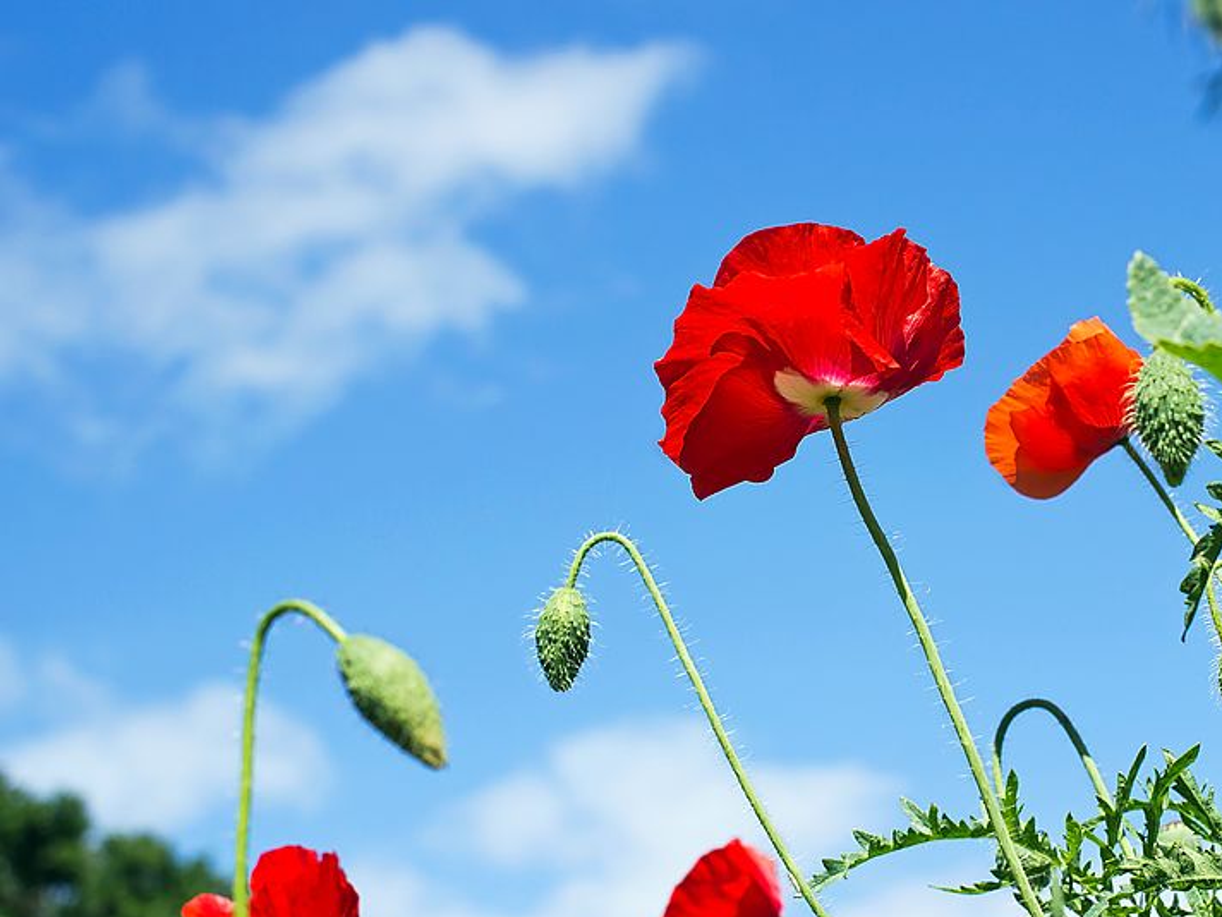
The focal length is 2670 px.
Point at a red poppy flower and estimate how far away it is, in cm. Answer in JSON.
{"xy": [800, 347], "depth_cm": 65.9}
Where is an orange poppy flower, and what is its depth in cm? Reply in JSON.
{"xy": [1063, 411], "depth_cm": 68.6}
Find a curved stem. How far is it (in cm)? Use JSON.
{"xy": [941, 675], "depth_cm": 59.7}
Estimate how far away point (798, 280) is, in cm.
65.9
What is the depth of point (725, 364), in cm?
66.6
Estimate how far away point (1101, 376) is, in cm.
67.6
